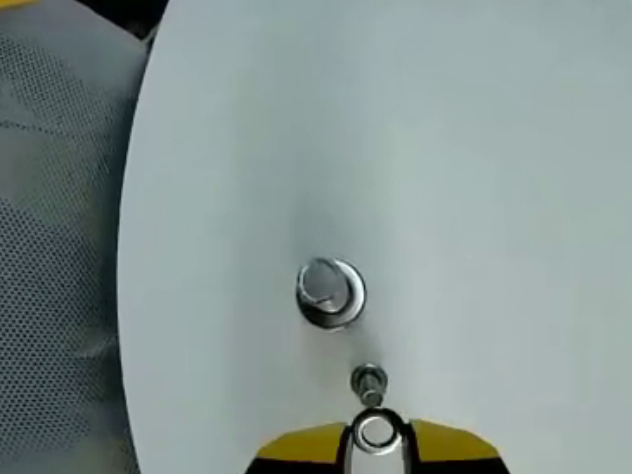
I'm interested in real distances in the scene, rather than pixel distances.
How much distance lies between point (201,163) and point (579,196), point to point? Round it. Close to 0.26 metres.
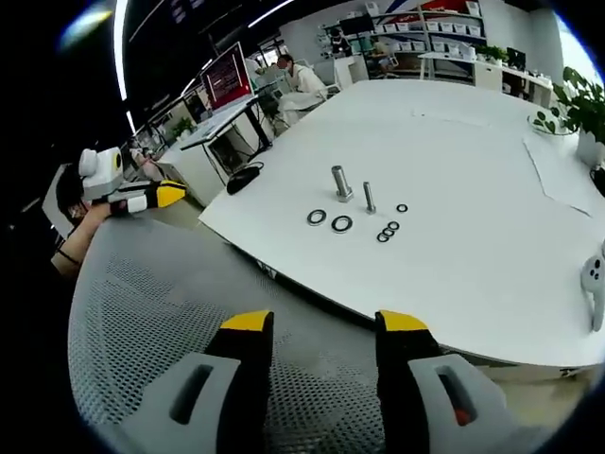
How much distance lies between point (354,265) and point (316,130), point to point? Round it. Close to 0.53 metres.
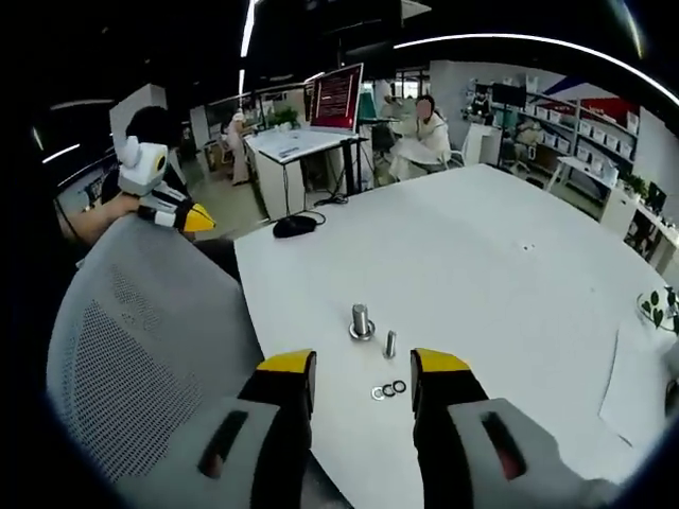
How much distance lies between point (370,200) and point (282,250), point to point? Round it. Close to 0.31 metres.
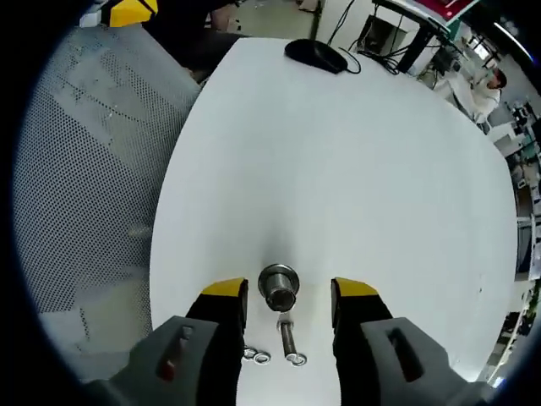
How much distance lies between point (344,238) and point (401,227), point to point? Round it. Close to 0.08 metres.
